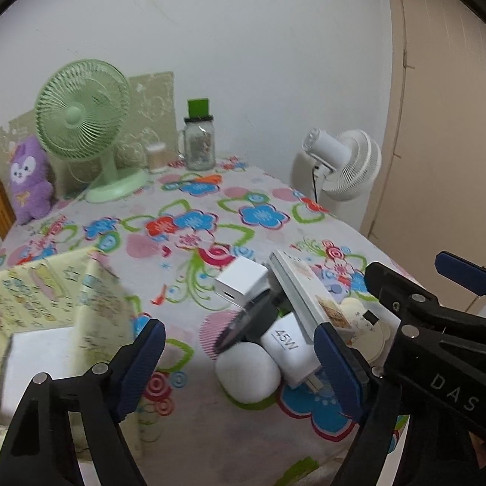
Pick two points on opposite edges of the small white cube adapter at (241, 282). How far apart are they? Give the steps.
Actual size: about 5.3 cm
Edge pixels: (225, 298), (260, 264)
Apparent size = sqrt((260 - 225)^2 + (298 - 264)^2) = 49 px
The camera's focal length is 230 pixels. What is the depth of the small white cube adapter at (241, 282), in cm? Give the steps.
Depth = focal length * actual size / apparent size = 230 * 5.3 / 49 = 24.9 cm
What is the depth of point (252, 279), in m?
0.24
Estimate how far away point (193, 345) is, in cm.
20.2
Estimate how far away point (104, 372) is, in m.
0.07
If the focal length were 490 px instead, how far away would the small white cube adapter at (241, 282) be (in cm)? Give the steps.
Depth = focal length * actual size / apparent size = 490 * 5.3 / 49 = 53.0 cm
